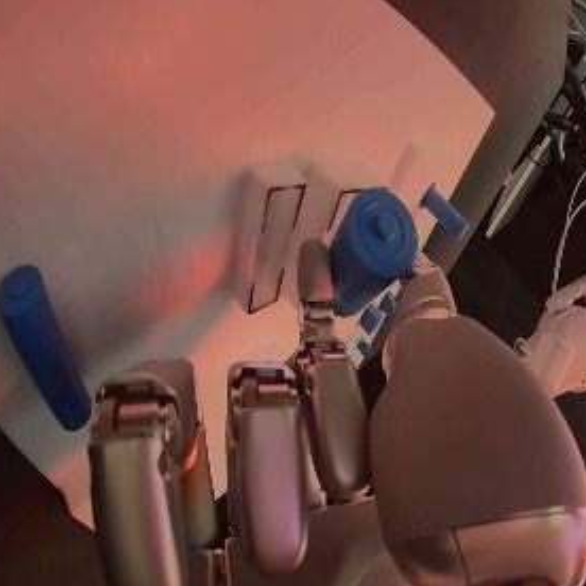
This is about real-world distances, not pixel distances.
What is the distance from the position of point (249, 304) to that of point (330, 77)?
0.285 feet

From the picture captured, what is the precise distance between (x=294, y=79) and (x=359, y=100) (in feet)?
0.132

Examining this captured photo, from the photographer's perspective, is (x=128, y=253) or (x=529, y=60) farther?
(x=529, y=60)

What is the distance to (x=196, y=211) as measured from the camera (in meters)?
0.104

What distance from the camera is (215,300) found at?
138 mm

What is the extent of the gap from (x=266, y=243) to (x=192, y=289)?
1.41 inches

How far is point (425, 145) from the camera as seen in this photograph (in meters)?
0.183

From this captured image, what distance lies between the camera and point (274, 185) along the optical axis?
104 millimetres

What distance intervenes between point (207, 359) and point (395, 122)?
0.494ft

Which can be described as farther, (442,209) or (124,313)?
(442,209)

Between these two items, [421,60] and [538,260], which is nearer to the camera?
[421,60]

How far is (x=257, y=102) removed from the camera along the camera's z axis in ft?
0.309

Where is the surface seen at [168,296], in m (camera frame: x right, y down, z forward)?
(-0.051, 0.000, 0.116)

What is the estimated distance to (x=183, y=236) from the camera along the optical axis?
106 mm

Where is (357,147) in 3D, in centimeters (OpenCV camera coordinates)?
(3.1, -6.2, 14.2)

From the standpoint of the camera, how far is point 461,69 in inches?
6.06

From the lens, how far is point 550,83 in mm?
321
